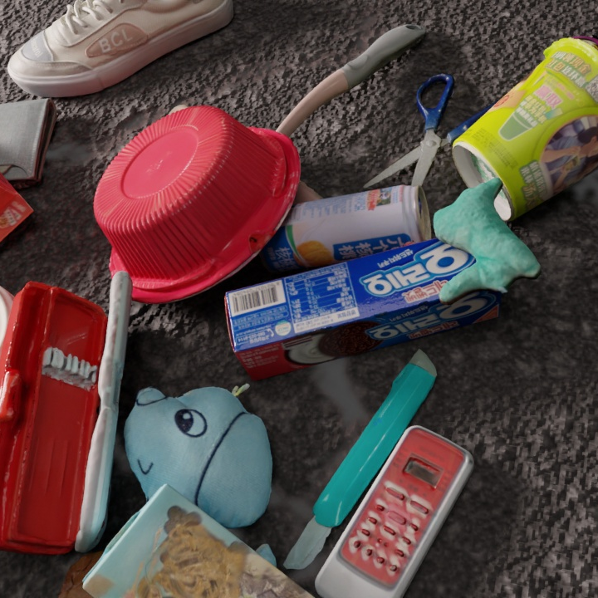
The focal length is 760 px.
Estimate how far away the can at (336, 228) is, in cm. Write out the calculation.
Edge pixels: (261, 252), (430, 218)
Real span ≈ 13.9 cm
Span in the image = sqrt((430 - 261)^2 + (252 - 218)^2) = 172 px
Depth = focal length * real span / span in the image = 760 * 13.9 / 172 = 61.4 cm
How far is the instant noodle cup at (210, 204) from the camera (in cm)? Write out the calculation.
Edge pixels: (94, 198), (295, 198)
Real span ≈ 16.5 cm
Span in the image = 295 - 94 = 201 px
Depth = focal length * real span / span in the image = 760 * 16.5 / 201 = 62.4 cm
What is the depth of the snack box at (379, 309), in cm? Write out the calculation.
Edge pixels: (237, 359), (499, 293)
Real span ≈ 20.8 cm
Span in the image = sqrt((499 - 237)^2 + (359 - 293)^2) = 270 px
Depth = focal length * real span / span in the image = 760 * 20.8 / 270 = 58.5 cm
